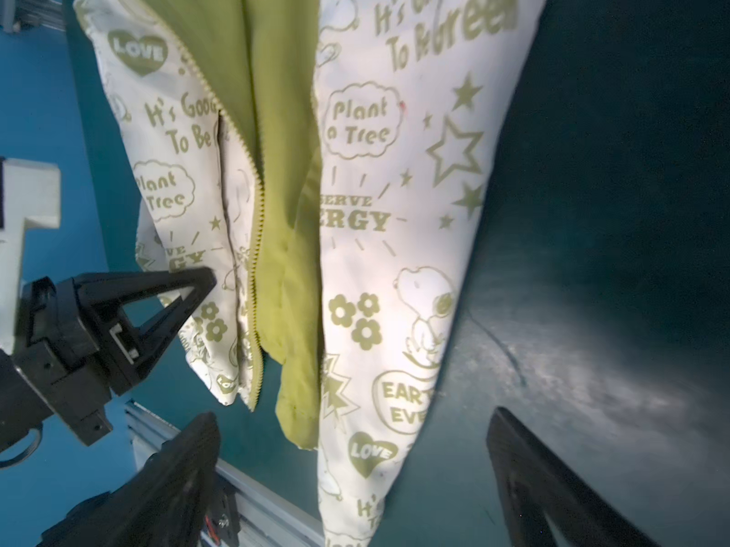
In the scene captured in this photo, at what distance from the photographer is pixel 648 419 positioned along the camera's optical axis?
0.13 metres

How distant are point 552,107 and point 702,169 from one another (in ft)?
0.17

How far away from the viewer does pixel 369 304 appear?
17.3 cm

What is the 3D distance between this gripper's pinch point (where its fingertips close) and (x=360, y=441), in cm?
10.0

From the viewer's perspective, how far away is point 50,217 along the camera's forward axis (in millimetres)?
149

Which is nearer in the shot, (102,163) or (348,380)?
(348,380)

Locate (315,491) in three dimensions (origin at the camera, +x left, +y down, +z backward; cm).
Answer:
(4.2, 17.0, -26.8)

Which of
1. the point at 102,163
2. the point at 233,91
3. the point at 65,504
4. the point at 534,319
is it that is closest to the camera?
the point at 534,319

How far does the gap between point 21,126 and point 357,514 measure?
2.522ft

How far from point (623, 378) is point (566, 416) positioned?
0.092ft

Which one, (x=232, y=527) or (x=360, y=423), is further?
(x=232, y=527)

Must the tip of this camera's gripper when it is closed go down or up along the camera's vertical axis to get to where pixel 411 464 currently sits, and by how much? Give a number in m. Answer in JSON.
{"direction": "down", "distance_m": 0.066}

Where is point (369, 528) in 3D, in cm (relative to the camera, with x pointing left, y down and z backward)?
(-0.2, 14.7, -20.1)

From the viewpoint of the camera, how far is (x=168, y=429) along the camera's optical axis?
1.567 feet

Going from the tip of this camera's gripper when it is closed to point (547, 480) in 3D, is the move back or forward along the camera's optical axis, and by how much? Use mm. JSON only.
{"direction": "back", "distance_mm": 28}

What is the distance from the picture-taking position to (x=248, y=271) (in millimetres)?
228

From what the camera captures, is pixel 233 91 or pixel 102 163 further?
pixel 102 163

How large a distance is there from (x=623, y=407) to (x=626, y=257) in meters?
0.06

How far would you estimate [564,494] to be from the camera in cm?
6.6

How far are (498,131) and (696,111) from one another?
5.8 cm

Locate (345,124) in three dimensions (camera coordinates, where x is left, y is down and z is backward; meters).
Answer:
(0.011, -0.076, -0.162)

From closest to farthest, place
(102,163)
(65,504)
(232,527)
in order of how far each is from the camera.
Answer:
(232,527) → (102,163) → (65,504)

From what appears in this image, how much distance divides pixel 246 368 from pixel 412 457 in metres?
0.16

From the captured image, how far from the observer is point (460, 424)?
0.580 ft

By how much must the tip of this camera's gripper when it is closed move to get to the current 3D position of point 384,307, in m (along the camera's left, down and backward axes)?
(-0.018, -0.027, -0.071)

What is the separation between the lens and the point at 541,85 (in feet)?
0.41

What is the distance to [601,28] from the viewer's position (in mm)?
112
